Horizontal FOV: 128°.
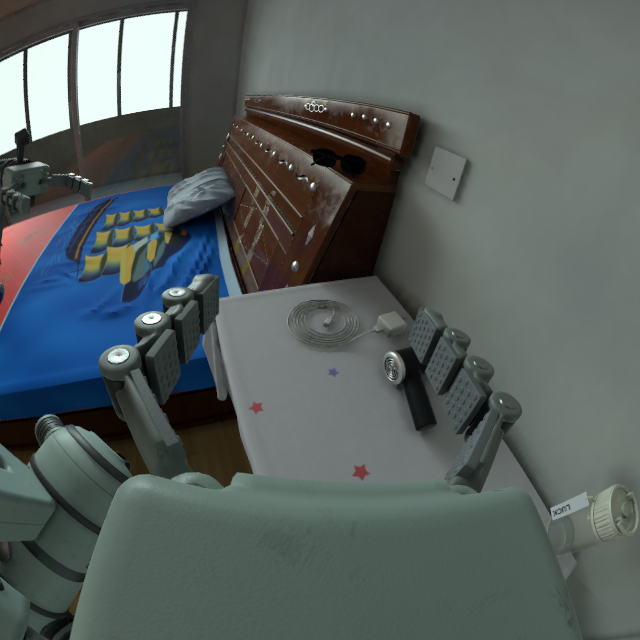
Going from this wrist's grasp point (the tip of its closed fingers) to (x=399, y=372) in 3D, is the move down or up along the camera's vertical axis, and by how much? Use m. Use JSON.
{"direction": "down", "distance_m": 0.090}

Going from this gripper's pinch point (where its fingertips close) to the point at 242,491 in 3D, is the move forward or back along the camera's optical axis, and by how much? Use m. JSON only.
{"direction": "back", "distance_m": 0.109}

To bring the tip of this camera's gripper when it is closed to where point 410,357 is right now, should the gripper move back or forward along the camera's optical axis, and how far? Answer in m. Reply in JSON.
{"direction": "forward", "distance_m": 0.311}

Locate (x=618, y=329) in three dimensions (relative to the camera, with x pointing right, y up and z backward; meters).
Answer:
(0.393, -0.013, -0.231)

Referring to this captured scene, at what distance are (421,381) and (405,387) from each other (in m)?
0.03

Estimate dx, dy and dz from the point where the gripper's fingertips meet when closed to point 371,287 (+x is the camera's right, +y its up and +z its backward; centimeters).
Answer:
(12.5, 7.5, -53.8)

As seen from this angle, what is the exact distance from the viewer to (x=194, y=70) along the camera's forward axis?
1.86 m

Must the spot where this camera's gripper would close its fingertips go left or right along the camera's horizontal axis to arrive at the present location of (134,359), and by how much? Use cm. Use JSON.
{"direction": "left", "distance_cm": 5.7}

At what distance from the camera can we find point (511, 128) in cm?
30.9

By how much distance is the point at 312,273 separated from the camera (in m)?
0.69

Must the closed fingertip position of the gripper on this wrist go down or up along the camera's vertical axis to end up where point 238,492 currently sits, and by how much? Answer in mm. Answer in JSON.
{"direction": "down", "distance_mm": 32}

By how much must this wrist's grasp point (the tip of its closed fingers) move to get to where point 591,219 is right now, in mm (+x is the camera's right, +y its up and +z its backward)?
(361, 130, -93)

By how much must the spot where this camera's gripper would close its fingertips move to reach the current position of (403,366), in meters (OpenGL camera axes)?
(0.136, -0.079, -0.300)

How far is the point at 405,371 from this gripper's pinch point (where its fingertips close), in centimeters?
34.4

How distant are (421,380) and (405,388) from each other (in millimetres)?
30

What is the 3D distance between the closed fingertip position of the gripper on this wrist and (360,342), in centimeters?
41.0

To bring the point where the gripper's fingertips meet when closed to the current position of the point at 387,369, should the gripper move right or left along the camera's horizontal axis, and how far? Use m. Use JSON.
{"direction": "right", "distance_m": 0.118}

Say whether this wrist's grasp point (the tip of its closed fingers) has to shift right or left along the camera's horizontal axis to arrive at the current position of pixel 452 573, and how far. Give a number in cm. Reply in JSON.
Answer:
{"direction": "right", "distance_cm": 2.0}

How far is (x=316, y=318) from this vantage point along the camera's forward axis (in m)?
0.58

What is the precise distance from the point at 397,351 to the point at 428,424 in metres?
0.14
